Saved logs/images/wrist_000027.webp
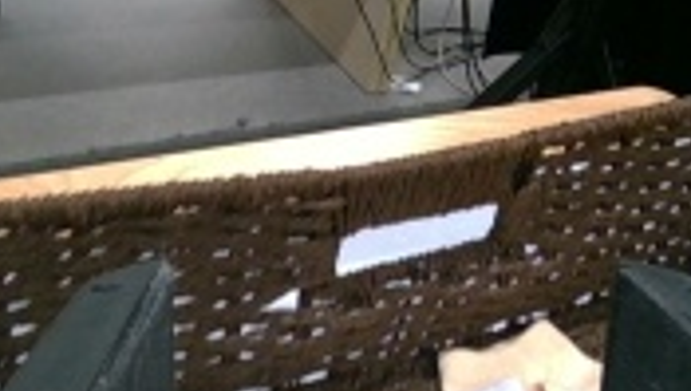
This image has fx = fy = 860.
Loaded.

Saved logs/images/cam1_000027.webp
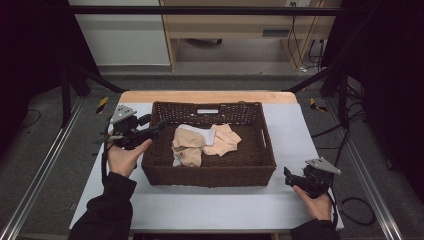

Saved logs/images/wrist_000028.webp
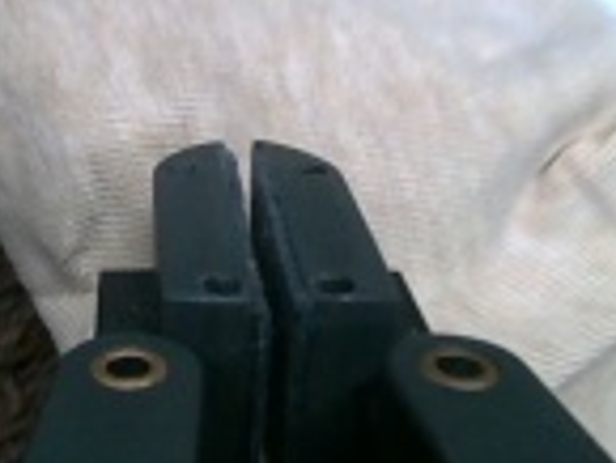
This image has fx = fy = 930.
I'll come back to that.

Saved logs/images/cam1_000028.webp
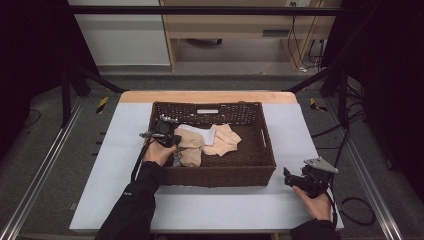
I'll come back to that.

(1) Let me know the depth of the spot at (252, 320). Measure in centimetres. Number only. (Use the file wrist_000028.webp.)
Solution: 8.1
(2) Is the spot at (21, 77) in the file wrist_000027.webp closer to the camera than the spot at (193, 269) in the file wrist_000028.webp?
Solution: nope
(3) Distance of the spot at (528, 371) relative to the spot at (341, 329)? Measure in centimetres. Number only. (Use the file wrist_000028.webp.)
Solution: 1.5
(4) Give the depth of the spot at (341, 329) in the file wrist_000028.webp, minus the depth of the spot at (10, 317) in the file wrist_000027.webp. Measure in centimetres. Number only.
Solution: -17.7
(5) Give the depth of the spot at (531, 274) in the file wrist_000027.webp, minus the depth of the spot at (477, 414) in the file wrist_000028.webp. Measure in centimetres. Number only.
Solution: 30.9
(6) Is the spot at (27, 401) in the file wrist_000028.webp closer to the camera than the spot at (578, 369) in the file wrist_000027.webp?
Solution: yep
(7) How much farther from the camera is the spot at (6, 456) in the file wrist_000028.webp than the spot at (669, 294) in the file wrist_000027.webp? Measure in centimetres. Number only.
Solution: 5.0
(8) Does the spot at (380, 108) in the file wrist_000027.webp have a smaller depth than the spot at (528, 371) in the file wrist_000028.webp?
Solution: nope
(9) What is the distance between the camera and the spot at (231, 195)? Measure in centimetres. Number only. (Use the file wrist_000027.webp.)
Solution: 27.7
